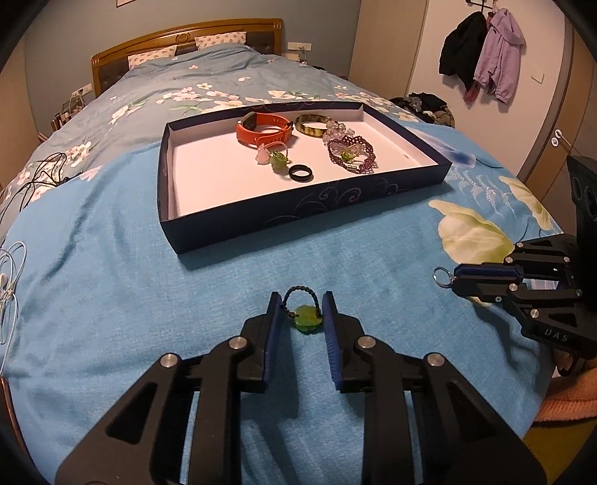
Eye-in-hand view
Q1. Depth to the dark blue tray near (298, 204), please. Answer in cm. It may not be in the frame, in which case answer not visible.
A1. 16.1 cm

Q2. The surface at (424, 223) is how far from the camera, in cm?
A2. 18.8 cm

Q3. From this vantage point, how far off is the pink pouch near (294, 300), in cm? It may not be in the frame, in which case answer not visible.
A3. not visible

